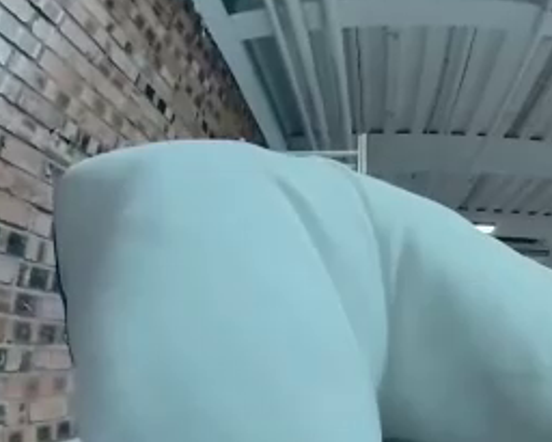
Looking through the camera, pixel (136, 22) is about 95.5cm away.
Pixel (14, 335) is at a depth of 54.8cm.
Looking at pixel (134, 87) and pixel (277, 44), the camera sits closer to pixel (134, 87).
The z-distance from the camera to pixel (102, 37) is 82.3cm.
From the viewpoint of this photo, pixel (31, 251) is 61.8cm away.
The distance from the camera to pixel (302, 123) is 232.2cm.
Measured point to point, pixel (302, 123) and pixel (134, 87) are 151.6cm apart.
